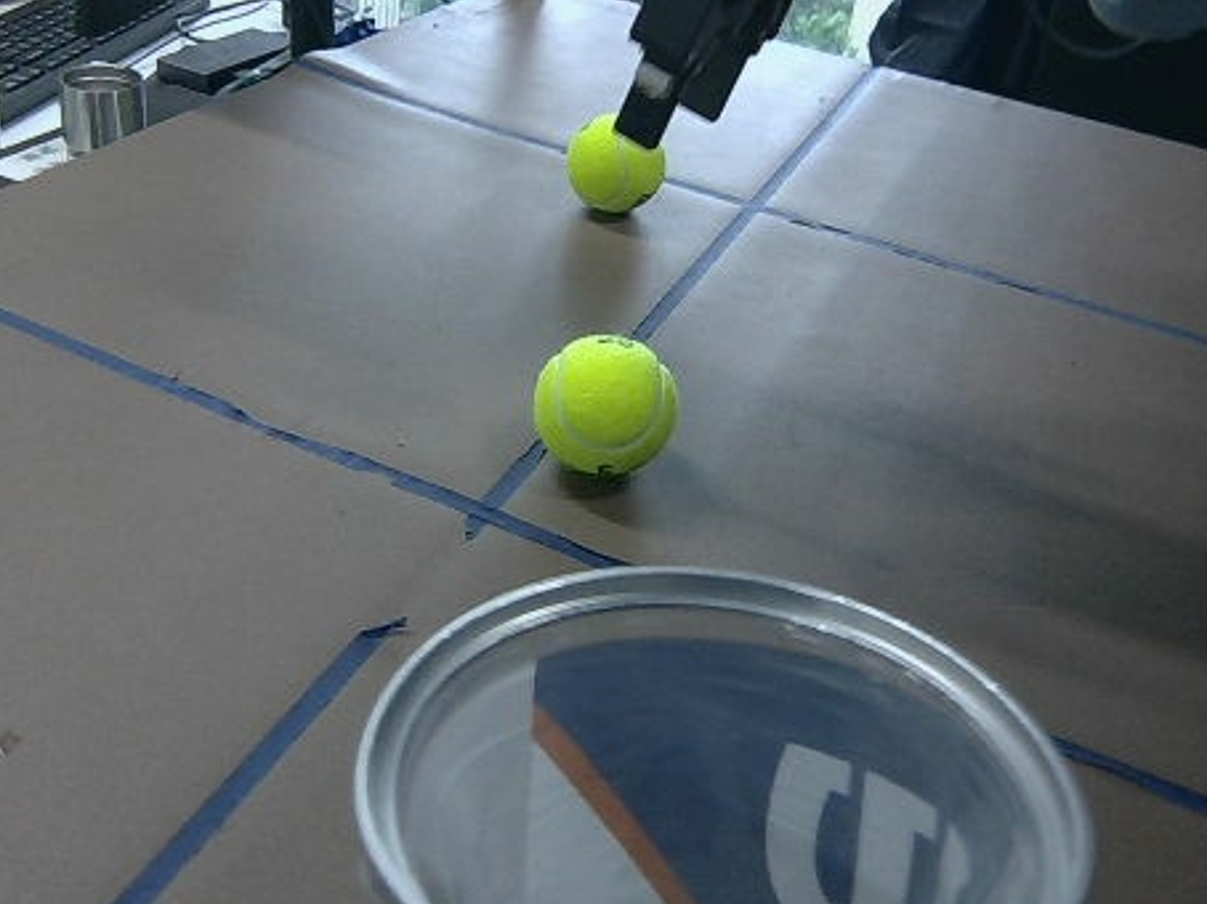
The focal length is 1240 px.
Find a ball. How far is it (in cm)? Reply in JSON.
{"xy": [604, 389], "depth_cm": 56.2}
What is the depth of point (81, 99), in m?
0.88
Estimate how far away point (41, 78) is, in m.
1.08
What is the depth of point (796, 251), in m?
0.84
